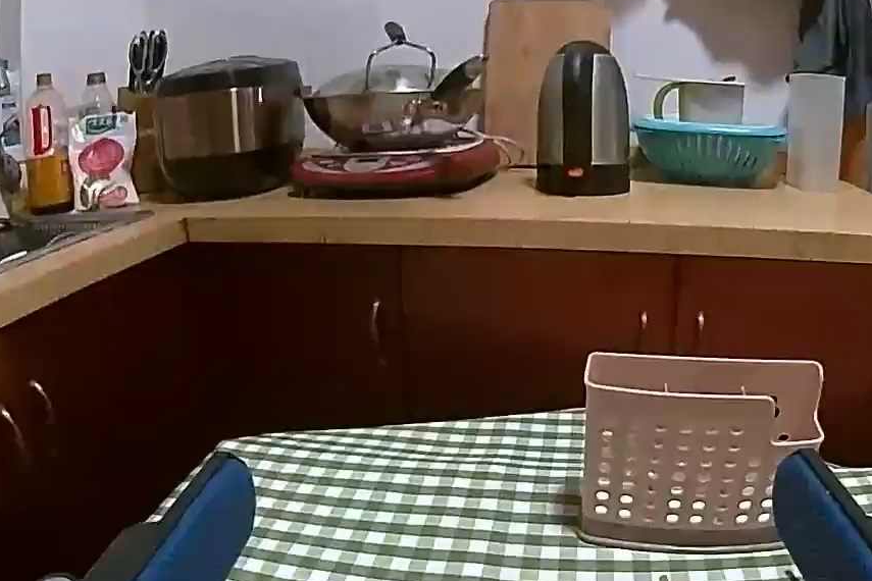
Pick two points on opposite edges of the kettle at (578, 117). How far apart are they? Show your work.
Real span: about 13.9 cm
Opposite edges: (537, 117), (628, 117)
Span in the image = 628 - 537 = 91 px
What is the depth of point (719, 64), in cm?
121.3
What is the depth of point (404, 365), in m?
0.882
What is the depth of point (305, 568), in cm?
44.1
